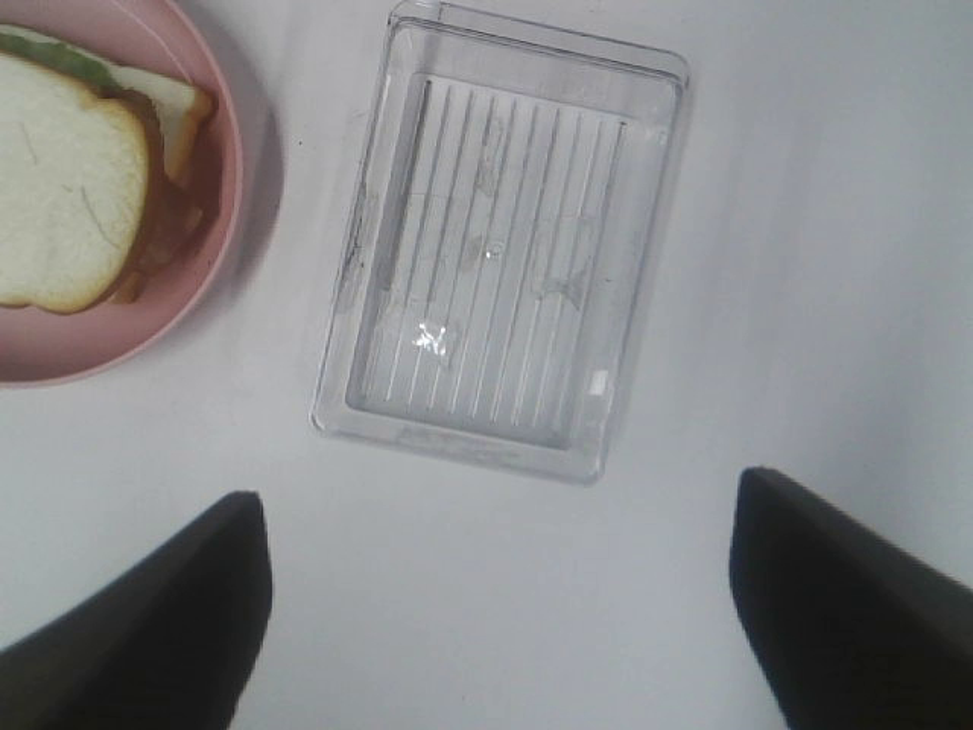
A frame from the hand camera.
Q1. Tell me whether the sandwich located at x=69, y=183 sits left of the fingers. Answer yes or no.
A1. yes

Q2. How far in front of the end effector tip, along its axis, is the sandwich located at x=69, y=183? Answer in a sentence.
A2. For the fingertips to be even with the sandwich located at x=69, y=183, the arm must advance 22.5 cm.

Q3. To aim at the sandwich located at x=69, y=183, must I shift up or down in what my camera sees? Answer in a sentence.
A3. In the camera picture, the jaws need to travel toward the sandwich located at x=69, y=183 by going up.

